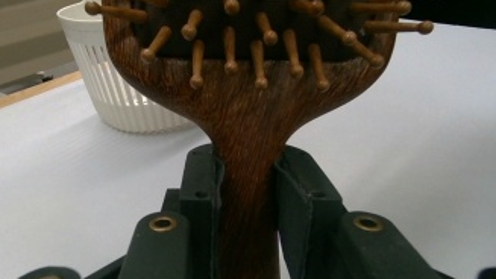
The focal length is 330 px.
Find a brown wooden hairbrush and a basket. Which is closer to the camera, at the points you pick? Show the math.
Brown wooden hairbrush: at (251, 49), depth ≈ 8.3 cm
Basket: at (128, 111), depth ≈ 28.5 cm
Compare the depths: 8.3 < 28.5
Answer: brown wooden hairbrush
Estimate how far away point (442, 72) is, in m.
0.340
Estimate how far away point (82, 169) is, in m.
0.267
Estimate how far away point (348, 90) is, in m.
0.086
